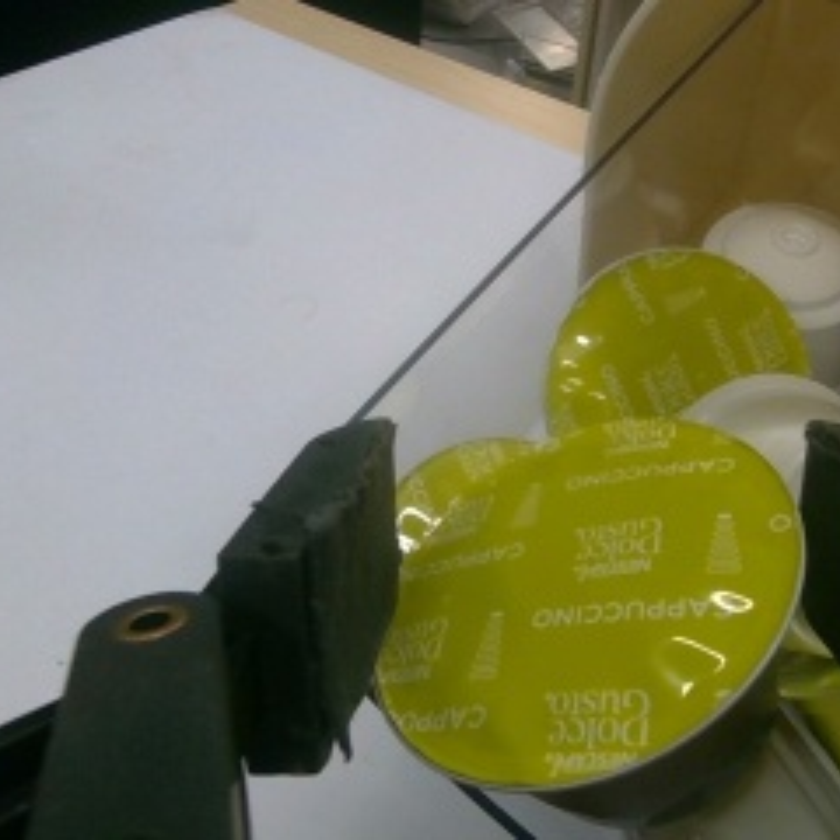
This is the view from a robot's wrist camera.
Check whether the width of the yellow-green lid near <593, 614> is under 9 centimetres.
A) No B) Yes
B) Yes
